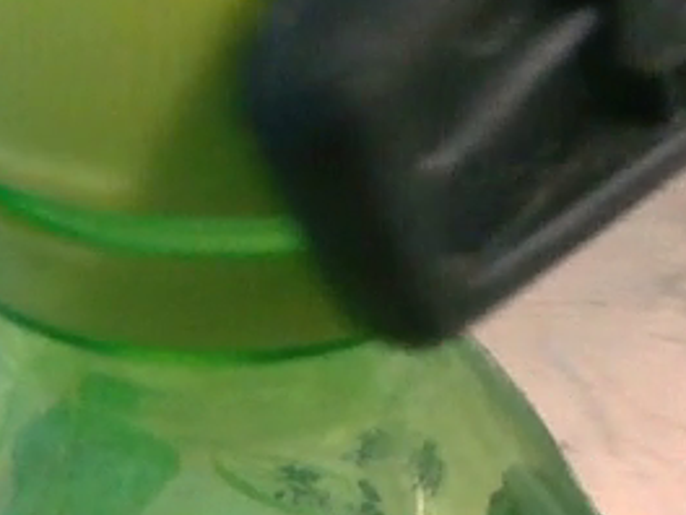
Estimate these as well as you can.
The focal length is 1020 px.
Query: So how far away from us is the surface at (292, 466) in this picture?
[A] 0.029 meters [B] 0.063 meters [C] 0.013 meters
Result: B
Query: please estimate depth for the surface at (585, 391)
[A] 0.410 meters [B] 0.786 meters
Result: A
Query: What's the distance from my viewpoint to the surface at (523, 32)?
[A] 0.052 meters [B] 0.075 meters
Result: A
Query: Give me the depth of the surface at (643, 404).
[A] 1.730 meters [B] 0.404 meters [C] 0.836 meters [D] 0.195 meters
Result: B
Query: Say which is more distant from the camera: the surface at (268, 422) or the surface at (630, 466).
[A] the surface at (630, 466) [B] the surface at (268, 422)
Result: A
Query: What distance is the surface at (611, 245) from the camera at?
[A] 0.484 meters [B] 1.043 meters [C] 0.224 meters
Result: A
Query: What is the distance between the surface at (585, 391) and the surface at (643, 404), measured point to point in metres?
Result: 0.020 meters
